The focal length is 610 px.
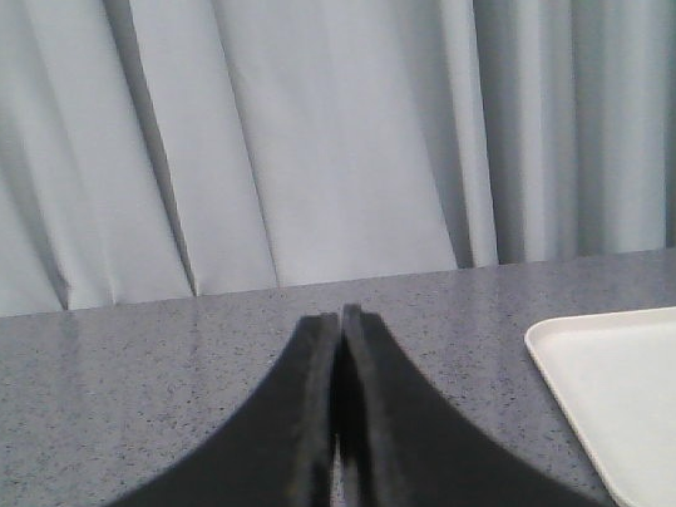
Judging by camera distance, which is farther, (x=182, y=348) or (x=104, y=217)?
(x=104, y=217)

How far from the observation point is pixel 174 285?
66.0 cm

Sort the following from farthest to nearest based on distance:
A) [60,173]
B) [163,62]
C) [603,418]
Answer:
[60,173]
[163,62]
[603,418]

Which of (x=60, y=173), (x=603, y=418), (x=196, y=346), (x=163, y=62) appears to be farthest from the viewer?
(x=60, y=173)

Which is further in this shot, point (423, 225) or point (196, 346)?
point (423, 225)

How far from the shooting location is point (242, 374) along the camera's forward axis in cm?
48.1

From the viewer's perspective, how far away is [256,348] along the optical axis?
0.53 m

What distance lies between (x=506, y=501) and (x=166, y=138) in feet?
1.92

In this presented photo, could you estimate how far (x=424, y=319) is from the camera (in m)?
0.54

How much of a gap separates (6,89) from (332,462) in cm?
61.8

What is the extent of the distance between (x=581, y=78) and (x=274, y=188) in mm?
335

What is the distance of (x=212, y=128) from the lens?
598 mm

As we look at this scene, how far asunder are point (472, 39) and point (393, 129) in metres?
0.11

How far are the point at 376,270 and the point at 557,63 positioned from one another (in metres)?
0.28

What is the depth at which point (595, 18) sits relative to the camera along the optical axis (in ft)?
1.97

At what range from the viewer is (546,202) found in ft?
2.11

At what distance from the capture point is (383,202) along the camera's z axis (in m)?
0.63

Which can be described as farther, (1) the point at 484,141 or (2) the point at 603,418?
(1) the point at 484,141

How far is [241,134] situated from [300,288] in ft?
0.56

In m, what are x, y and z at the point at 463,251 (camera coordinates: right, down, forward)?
(0.135, -0.002, 0.665)

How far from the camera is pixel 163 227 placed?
638 millimetres

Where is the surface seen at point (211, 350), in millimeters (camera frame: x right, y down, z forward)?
(-107, 82, 530)

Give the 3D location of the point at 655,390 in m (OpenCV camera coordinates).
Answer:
(0.198, 0.085, 0.394)
